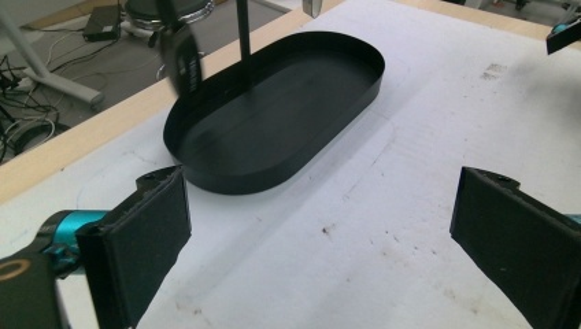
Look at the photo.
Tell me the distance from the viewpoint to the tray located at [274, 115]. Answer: Approx. 348 mm
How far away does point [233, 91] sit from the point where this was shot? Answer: Approx. 376 mm
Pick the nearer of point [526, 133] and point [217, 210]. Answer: Point [217, 210]
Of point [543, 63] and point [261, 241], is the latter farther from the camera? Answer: No
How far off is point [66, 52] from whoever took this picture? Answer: Approx. 1691 mm
